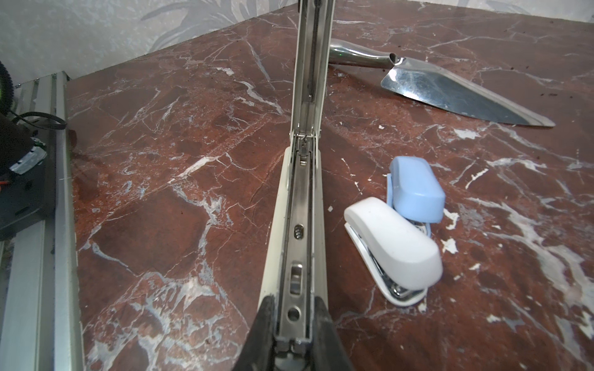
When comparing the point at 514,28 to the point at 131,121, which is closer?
the point at 131,121

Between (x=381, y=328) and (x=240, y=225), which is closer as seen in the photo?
(x=381, y=328)

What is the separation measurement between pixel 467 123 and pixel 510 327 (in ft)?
0.584

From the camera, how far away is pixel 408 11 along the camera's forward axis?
0.443 metres

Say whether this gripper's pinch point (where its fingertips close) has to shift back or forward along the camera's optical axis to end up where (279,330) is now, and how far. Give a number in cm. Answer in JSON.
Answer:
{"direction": "back", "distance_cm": 2.3}

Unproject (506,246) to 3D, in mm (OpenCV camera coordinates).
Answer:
(145, 37, 139)

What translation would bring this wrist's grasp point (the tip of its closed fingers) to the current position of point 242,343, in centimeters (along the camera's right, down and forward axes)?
(-2.6, 3.4, 2.7)

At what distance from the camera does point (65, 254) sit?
169mm

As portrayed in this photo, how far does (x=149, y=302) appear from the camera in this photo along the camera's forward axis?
0.140 metres

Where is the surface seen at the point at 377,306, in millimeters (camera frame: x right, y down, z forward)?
(53, 67, 126)

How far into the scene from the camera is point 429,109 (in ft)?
0.771

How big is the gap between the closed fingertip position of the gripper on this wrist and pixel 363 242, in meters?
0.070

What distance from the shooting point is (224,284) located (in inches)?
5.59

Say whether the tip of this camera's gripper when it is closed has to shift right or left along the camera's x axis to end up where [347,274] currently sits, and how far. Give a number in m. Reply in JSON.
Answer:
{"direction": "right", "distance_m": 0.040}

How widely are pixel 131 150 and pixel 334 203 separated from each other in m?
0.238

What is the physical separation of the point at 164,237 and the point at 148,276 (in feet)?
0.094

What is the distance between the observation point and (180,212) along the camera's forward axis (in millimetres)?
183

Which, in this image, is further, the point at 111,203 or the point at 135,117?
the point at 135,117

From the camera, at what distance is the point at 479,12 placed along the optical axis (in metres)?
0.397

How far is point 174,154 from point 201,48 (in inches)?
12.33

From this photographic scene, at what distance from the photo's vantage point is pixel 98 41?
44.0 cm

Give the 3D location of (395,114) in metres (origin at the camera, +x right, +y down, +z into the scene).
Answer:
(0.119, -0.076, 0.235)

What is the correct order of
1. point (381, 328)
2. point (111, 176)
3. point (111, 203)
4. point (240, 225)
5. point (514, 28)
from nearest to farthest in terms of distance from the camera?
point (381, 328), point (240, 225), point (111, 203), point (111, 176), point (514, 28)

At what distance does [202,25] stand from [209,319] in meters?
0.636

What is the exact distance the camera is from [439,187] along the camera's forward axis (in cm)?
12.9

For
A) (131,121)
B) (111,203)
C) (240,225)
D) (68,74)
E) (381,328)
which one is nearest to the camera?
(381,328)
